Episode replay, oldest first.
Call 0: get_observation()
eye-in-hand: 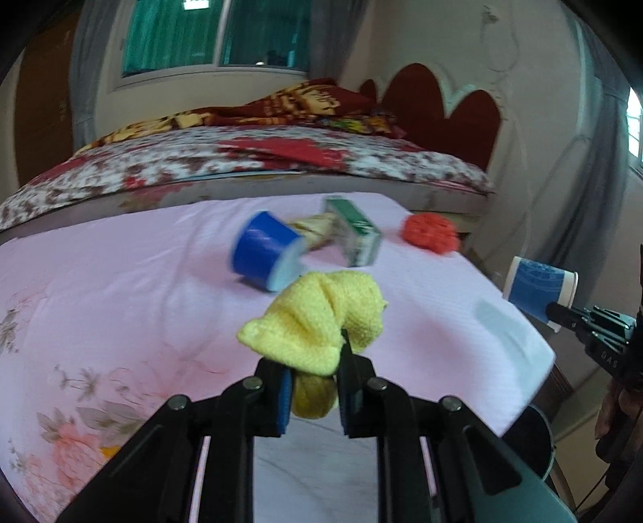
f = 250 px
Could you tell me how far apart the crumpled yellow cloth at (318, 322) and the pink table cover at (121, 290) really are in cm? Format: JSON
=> {"answer_cm": 28.0}
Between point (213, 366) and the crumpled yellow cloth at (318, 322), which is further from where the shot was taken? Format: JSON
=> {"answer": "point (213, 366)"}
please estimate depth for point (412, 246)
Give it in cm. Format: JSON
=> {"answer_cm": 40.3}
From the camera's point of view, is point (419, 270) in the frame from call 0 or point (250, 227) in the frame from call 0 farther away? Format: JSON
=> {"answer": "point (419, 270) in the frame from call 0"}
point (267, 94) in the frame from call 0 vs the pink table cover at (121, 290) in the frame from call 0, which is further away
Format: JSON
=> {"answer": "point (267, 94) in the frame from call 0"}
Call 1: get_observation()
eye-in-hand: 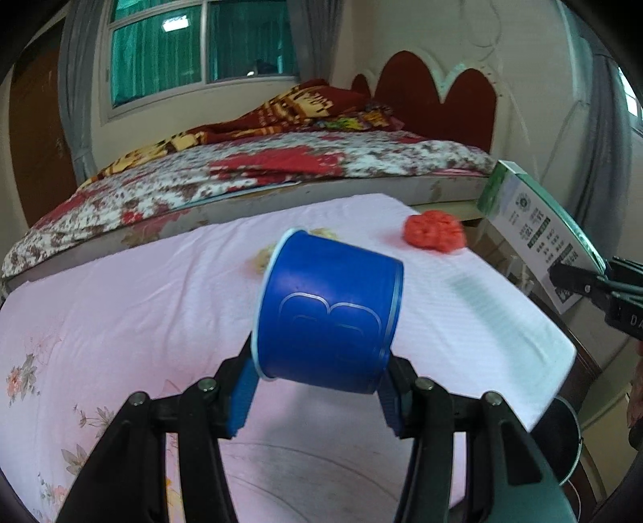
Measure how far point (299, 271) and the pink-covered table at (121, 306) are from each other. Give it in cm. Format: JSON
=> {"answer_cm": 34.2}
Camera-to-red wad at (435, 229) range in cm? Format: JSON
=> {"answer_cm": 35.3}
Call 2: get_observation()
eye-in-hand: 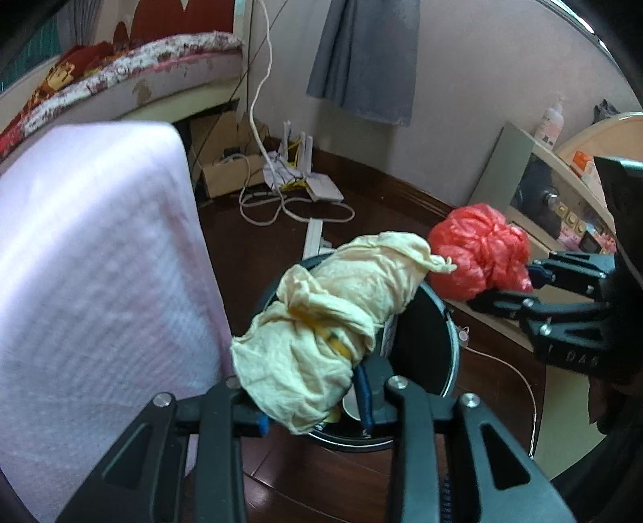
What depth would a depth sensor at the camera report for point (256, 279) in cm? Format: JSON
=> {"answer_cm": 58.2}
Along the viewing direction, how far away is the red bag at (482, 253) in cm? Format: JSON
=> {"answer_cm": 12.7}
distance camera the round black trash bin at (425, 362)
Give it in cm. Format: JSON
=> {"answer_cm": 30.2}
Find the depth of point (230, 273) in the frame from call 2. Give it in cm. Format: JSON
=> {"answer_cm": 58.3}
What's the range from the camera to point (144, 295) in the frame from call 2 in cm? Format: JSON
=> {"answer_cm": 12.4}
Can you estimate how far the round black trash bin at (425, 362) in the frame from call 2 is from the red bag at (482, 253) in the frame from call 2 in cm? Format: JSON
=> {"answer_cm": 22.7}
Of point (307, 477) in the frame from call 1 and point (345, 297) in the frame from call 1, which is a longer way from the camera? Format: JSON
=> {"answer": "point (307, 477) in the frame from call 1"}
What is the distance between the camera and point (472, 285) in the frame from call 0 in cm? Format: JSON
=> {"answer_cm": 33.5}
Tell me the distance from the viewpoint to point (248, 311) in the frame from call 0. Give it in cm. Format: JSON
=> {"answer_cm": 25.1}
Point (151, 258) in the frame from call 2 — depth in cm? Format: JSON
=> {"answer_cm": 11.9}
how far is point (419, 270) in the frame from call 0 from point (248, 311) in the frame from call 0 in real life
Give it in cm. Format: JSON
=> {"answer_cm": 25.2}
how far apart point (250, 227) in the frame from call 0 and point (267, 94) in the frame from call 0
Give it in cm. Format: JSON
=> {"answer_cm": 187.8}
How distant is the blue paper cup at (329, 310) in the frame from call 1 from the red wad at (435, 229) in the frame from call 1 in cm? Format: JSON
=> {"answer_cm": 33.3}
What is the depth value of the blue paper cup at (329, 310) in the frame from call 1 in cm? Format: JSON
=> {"answer_cm": 9.0}
